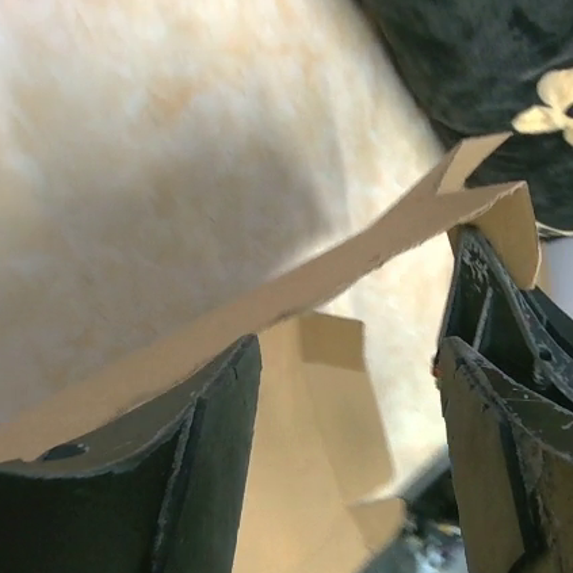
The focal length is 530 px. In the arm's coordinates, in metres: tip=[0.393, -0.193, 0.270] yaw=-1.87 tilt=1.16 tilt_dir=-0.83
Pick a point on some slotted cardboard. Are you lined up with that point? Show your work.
Slotted cardboard: pixel (316, 519)
Going straight down, the gripper lands at: (42, 326)
Offset right in the image ~ 0.249 m
Offset up in the image ~ -0.195 m
Image right, in the arm's axes = (cos(yaw), sin(yaw)) = (cos(-1.87), sin(-1.87)) = (-0.295, -0.956)
Image up, in the arm's axes = (-sin(yaw), cos(yaw)) = (0.956, -0.295)
Move = offset right * image right + offset up * image up = 0.249 * (-0.295, -0.956) + (-0.195) * (0.956, -0.295) = (-0.260, -0.181) m
New position = tip + move = (0.393, -0.193) + (-0.260, -0.181) = (0.133, -0.374) m
Length of the move = sqrt((-0.260)**2 + (-0.181)**2) = 0.317 m
Lined up (within 0.02 m)? 0.317 >= 0.02, so no
